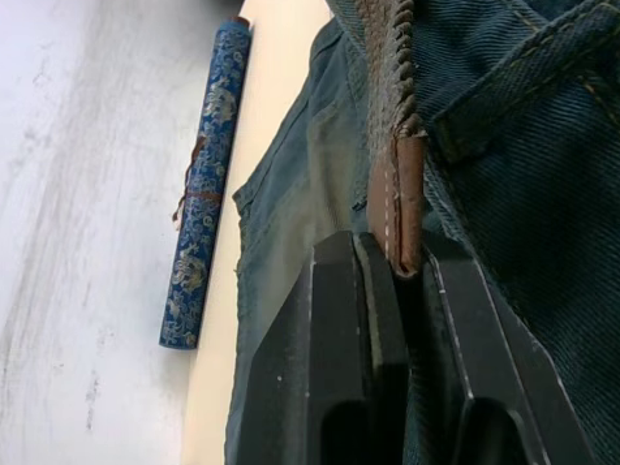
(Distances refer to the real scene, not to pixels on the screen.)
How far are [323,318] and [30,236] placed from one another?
66.9cm

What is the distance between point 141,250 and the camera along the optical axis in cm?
67.7

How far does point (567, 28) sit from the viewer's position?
0.099 meters

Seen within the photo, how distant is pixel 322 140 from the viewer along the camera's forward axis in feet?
1.110

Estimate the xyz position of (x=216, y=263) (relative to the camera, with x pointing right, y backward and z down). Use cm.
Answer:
(-10.7, -59.5, 3.5)

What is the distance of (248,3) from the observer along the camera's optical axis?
2.452 ft

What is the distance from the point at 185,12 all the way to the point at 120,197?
0.367 m

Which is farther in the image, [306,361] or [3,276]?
[3,276]

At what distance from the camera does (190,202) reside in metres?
0.618

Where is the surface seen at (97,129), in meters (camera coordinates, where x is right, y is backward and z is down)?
(-0.297, -0.735, -0.143)

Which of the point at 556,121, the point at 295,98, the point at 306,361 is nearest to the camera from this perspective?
the point at 306,361

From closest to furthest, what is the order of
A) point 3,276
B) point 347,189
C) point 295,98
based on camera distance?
point 347,189 < point 295,98 < point 3,276

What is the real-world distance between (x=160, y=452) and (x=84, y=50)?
579 mm

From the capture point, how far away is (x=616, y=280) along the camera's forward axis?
0.297ft

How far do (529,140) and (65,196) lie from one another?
67.6 centimetres

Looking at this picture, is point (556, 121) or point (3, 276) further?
point (3, 276)

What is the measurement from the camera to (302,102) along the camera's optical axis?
0.399m

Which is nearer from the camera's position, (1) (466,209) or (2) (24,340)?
(1) (466,209)

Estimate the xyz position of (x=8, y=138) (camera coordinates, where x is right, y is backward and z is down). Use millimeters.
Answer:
(-390, -688, -121)

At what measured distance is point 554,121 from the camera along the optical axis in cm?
10.3

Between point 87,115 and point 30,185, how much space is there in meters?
0.133

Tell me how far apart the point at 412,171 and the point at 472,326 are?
0.026 metres

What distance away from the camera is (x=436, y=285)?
7.0 centimetres
